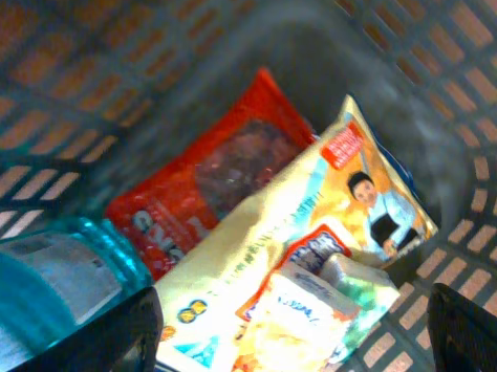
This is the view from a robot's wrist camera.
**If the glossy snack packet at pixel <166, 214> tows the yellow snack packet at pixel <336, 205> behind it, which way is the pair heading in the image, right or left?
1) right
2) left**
2

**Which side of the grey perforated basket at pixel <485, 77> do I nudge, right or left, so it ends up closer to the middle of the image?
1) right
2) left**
1

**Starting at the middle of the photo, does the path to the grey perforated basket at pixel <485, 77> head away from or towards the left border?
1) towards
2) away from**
2

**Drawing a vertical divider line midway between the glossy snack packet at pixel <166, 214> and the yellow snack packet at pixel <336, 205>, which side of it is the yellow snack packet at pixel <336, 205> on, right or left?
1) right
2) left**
1

